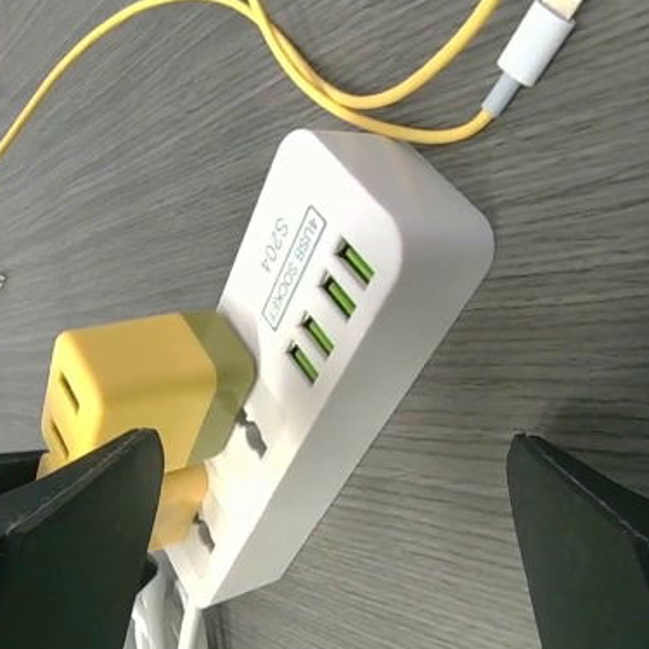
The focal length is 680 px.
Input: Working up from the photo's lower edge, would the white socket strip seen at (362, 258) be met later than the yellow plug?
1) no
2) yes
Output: 2
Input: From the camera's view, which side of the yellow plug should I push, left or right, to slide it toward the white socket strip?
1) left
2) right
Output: 1
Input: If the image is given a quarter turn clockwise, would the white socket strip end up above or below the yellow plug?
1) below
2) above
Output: 1
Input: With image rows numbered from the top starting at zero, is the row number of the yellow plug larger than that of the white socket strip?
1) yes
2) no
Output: 1
